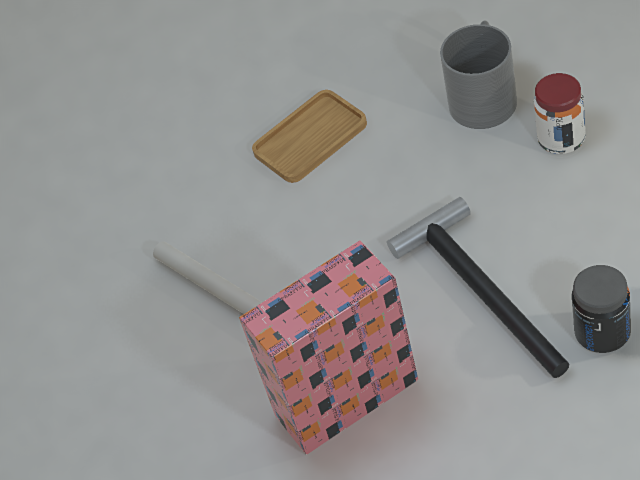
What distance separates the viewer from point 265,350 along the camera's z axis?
166.3 cm

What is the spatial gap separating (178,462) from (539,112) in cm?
62.6

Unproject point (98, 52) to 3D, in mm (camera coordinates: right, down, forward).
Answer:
(-324, -274, 2293)

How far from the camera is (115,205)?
6.896 ft

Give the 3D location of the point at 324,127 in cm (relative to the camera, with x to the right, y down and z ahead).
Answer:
(0.6, -15.2, 212.0)

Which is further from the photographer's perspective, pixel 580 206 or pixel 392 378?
pixel 580 206

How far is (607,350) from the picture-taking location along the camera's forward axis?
1816 millimetres

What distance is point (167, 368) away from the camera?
6.305ft

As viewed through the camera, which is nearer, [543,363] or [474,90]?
[543,363]

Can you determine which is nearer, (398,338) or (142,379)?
(398,338)

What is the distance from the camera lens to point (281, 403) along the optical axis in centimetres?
176.2

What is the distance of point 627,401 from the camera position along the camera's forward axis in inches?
70.16

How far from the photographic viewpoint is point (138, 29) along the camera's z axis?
230.9cm

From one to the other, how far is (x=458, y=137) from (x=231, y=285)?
37.0 cm

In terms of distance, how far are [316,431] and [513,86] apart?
0.557 meters

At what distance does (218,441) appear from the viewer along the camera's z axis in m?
1.844

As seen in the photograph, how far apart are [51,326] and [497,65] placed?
0.680m
